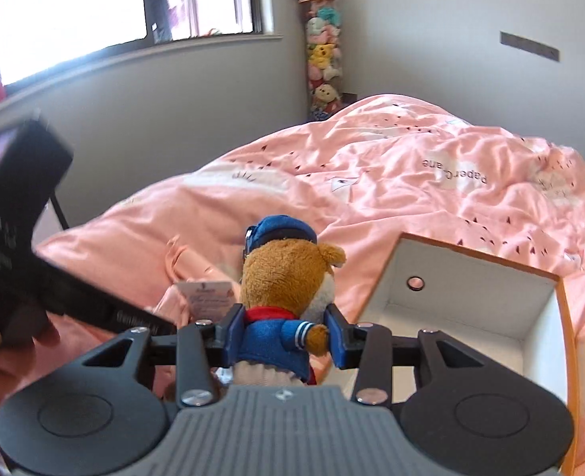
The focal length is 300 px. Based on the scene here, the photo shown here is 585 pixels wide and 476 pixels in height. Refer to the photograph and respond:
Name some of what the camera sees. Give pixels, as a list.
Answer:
- window (91, 16)

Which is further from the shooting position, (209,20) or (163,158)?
(209,20)

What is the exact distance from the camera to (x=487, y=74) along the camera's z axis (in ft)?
4.623

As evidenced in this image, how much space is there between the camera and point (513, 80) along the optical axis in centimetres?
130.8

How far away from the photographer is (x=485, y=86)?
1.465m

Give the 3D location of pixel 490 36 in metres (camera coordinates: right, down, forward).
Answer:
(1.272, -1.278, 1.251)

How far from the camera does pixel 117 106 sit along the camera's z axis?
1.123 meters

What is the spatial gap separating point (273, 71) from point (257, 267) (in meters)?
2.046

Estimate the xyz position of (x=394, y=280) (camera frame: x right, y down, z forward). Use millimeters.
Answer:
(130, 53, 365)

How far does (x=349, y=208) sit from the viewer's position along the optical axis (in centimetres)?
51.8

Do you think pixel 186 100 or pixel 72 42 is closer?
pixel 72 42

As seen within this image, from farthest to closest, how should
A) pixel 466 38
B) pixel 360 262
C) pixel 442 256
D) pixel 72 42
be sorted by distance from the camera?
1. pixel 466 38
2. pixel 72 42
3. pixel 360 262
4. pixel 442 256

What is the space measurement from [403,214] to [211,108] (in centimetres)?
143.3

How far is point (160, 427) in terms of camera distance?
0.144ft

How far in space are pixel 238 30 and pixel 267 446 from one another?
7.429 ft

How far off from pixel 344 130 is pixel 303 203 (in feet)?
1.424

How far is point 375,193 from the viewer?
55.8cm

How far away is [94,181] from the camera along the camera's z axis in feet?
3.823
